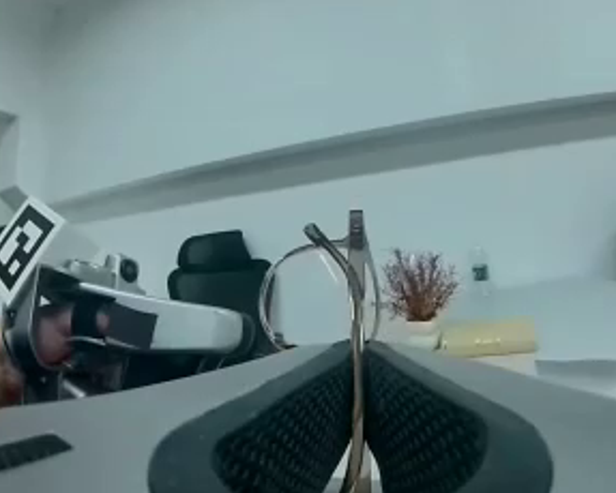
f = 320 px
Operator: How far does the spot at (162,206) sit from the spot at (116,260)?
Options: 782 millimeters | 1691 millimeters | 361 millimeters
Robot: 1691 millimeters
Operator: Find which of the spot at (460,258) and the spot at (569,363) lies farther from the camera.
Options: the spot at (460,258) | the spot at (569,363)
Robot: the spot at (460,258)
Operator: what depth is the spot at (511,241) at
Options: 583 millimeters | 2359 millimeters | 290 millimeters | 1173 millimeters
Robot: 1173 millimeters
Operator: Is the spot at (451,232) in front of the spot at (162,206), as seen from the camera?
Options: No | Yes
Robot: Yes
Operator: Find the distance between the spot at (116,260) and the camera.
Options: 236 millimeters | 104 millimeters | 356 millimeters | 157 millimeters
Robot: 236 millimeters
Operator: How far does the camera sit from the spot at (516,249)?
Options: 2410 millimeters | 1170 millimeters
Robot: 1170 millimeters
